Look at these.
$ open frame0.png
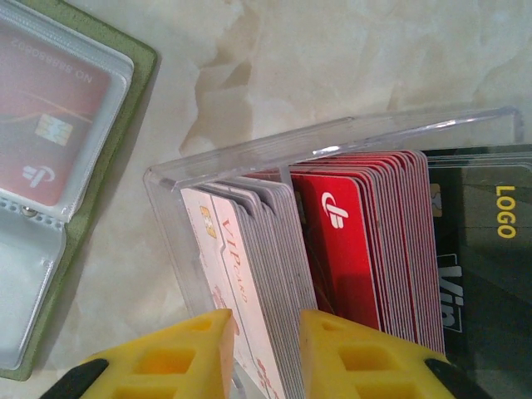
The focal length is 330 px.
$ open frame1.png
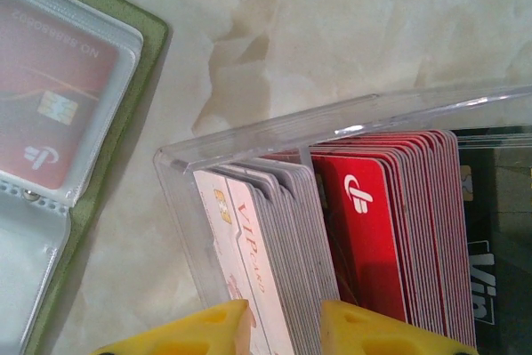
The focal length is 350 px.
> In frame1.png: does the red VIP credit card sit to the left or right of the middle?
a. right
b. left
b
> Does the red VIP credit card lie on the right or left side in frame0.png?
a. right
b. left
b
